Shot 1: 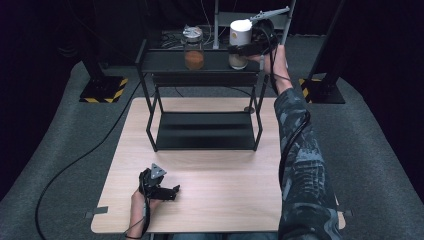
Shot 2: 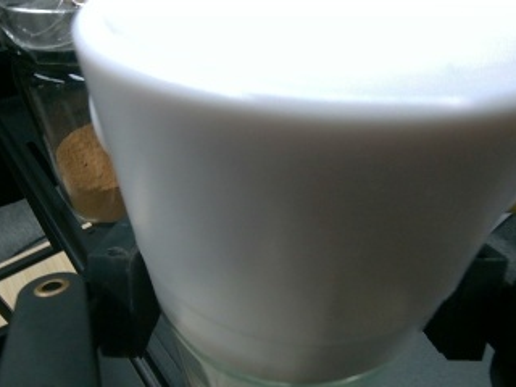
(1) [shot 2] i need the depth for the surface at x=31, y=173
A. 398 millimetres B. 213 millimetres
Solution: B
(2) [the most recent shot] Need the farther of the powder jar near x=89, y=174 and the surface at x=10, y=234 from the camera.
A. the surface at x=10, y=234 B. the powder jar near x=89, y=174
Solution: A
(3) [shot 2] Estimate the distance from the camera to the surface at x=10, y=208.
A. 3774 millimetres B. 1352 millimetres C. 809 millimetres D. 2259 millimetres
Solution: B
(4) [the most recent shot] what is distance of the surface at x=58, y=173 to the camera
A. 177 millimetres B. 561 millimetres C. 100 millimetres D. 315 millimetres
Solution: A
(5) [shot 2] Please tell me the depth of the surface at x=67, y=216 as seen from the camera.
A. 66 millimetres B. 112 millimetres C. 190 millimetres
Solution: C
